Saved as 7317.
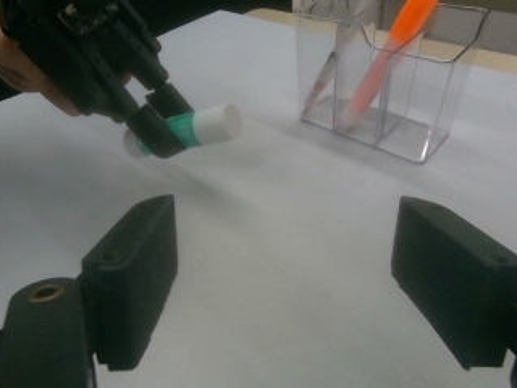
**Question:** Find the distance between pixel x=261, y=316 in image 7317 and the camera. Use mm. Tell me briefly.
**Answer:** Pixel x=261, y=316 in image 7317 sits about 206mm away.

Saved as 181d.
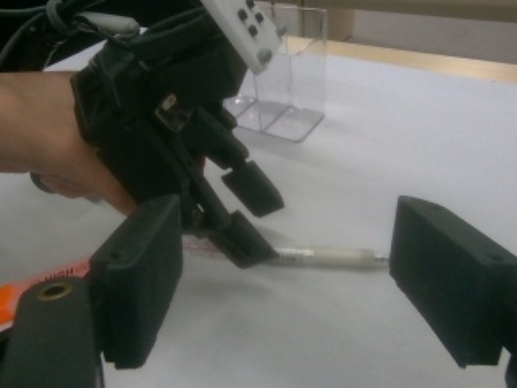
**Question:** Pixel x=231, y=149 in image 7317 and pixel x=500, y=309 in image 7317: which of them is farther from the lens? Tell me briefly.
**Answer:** Pixel x=231, y=149 in image 7317, by depth.

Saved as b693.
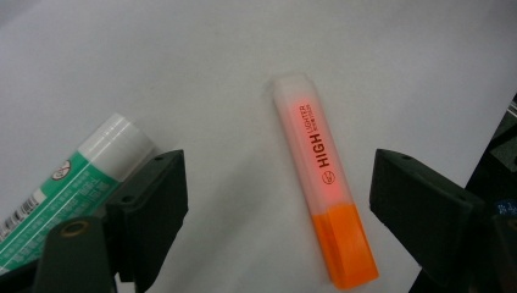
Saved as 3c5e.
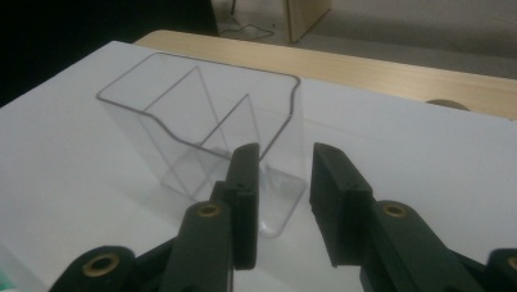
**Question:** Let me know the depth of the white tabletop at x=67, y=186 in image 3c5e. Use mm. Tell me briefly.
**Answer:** Somewhere near 278mm.

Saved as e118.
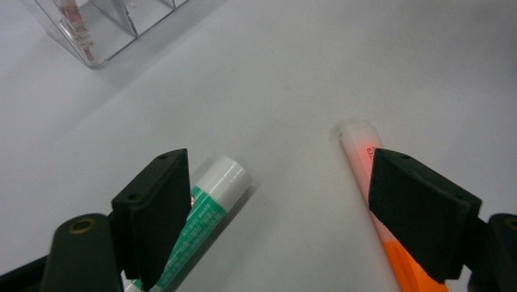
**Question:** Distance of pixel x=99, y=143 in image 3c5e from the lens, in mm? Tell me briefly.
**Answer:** Roughly 318mm from the viewpoint.

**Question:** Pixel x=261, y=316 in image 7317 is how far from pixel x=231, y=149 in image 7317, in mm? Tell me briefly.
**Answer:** roughly 166mm

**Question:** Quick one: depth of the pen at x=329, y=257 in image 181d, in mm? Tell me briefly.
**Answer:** Close to 232mm.

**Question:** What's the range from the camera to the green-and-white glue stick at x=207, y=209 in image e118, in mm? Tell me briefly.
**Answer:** Roughly 146mm.

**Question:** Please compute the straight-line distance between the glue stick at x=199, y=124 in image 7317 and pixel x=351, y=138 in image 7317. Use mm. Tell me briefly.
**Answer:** Approximately 146mm.

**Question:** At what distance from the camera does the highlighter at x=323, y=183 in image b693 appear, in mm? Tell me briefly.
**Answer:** That's 143mm.

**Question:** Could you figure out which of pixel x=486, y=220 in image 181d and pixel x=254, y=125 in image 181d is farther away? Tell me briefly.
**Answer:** Pixel x=254, y=125 in image 181d is the more distant one.

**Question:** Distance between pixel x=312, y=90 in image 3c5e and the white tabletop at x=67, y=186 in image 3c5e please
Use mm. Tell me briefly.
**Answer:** Estimated: 277mm.

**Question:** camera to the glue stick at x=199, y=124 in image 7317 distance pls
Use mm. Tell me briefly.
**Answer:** Roughly 240mm from the viewpoint.

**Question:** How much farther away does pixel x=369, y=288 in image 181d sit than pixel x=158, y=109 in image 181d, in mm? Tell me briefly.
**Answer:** It's 64mm farther away.

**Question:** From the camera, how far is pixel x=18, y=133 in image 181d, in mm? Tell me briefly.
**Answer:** I'd say 178mm.

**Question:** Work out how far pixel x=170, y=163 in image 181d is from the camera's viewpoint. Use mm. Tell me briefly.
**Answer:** 160mm from the camera.

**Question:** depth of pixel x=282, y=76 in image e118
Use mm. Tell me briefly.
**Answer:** I'd say 212mm.

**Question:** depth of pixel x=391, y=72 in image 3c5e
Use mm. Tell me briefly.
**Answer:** It's about 356mm away.

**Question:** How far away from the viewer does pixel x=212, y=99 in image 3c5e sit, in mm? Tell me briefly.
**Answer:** The camera is 221mm from pixel x=212, y=99 in image 3c5e.

